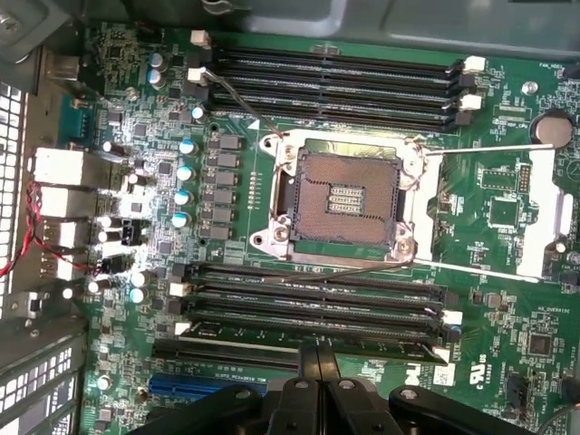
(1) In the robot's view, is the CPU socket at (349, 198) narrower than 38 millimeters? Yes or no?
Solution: No
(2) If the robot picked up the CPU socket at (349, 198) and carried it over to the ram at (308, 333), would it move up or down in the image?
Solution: Down
